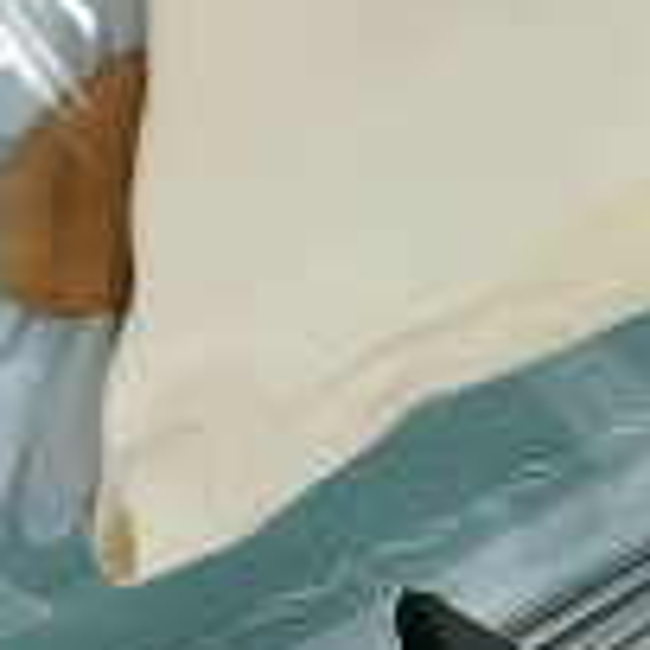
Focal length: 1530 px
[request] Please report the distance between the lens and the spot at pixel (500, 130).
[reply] Somewhere near 0.232 m.
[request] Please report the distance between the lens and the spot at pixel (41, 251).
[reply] Somewhere near 0.182 m.
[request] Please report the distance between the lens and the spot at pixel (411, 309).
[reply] Somewhere near 0.248 m.
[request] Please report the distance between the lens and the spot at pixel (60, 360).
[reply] Somewhere near 0.197 m.
